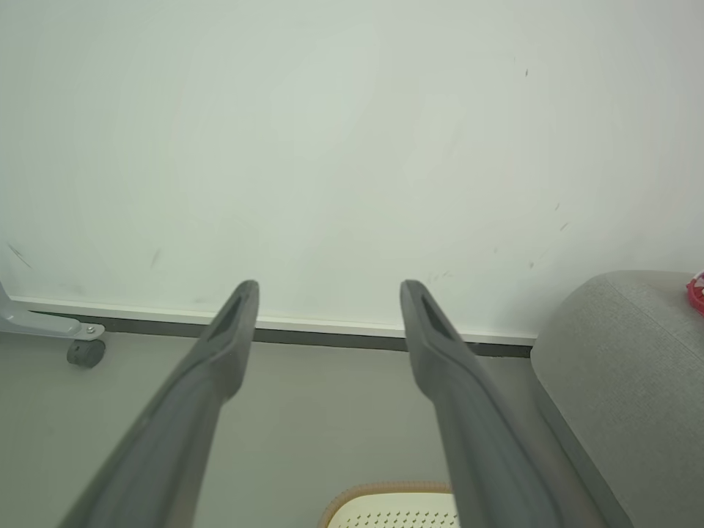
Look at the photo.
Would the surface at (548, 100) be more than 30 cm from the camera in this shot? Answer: yes
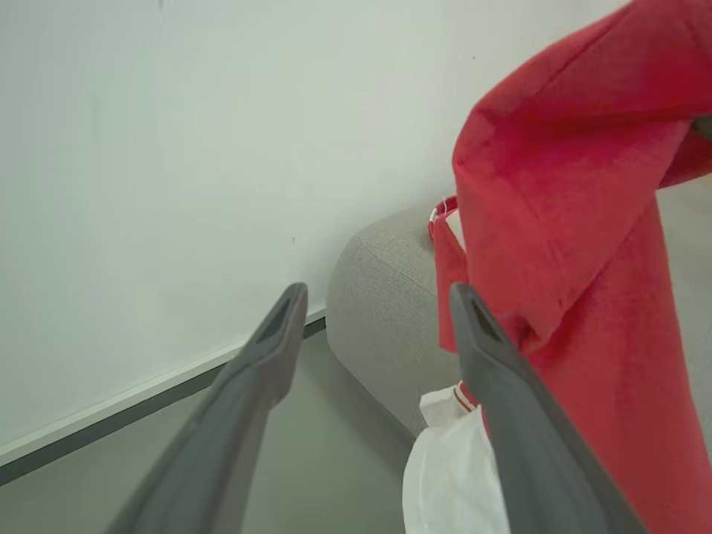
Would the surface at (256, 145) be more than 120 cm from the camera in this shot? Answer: no
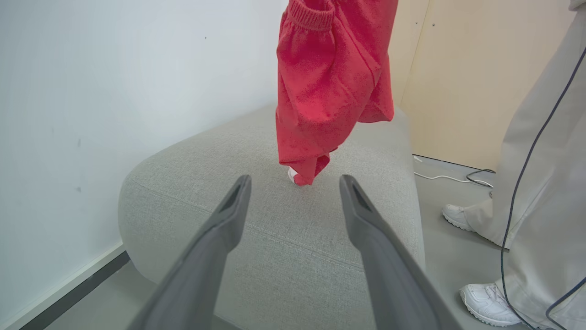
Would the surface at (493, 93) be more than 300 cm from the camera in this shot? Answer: no
